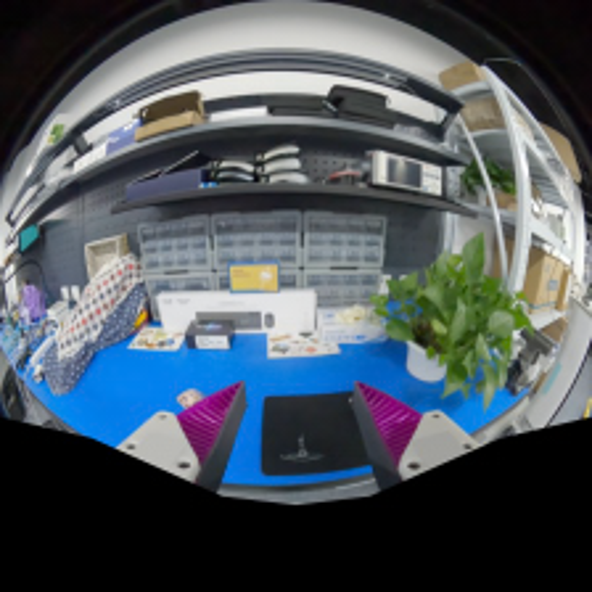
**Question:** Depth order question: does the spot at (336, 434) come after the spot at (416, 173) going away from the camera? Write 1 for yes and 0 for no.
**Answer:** 0

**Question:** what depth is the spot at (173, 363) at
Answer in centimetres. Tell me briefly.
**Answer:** The camera is 58.5 centimetres from the spot at (173, 363).

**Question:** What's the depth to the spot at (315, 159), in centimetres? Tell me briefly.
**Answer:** It's 76.7 centimetres away.

